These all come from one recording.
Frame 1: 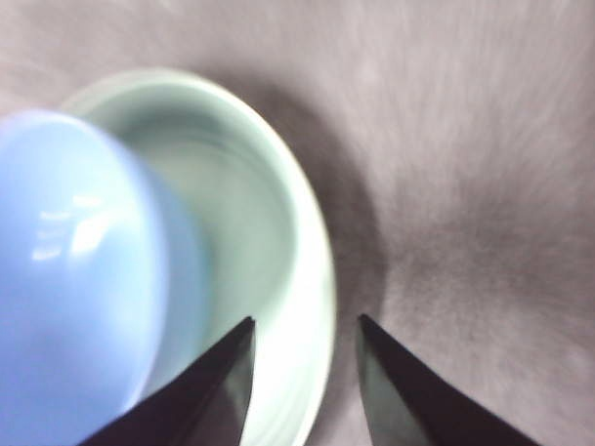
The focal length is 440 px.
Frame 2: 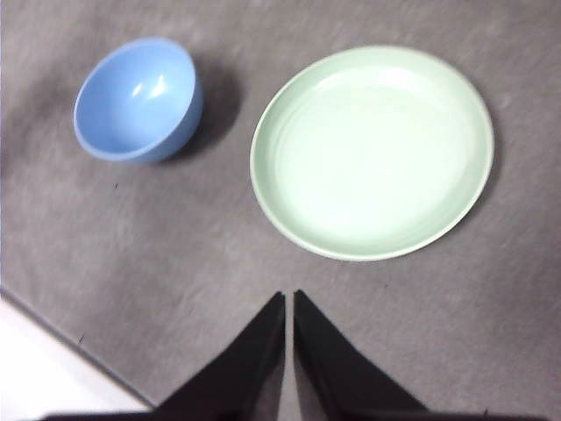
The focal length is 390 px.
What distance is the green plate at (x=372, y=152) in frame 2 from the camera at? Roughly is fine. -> 14 inches.
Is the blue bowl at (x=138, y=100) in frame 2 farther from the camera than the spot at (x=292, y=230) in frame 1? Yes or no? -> Yes.
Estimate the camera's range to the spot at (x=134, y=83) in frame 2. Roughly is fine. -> 17 inches.
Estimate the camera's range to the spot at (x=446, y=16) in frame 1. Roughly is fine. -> 6 inches.
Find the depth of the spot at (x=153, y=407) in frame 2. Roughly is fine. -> 13 inches.
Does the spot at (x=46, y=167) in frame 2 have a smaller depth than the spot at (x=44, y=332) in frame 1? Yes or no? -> No.
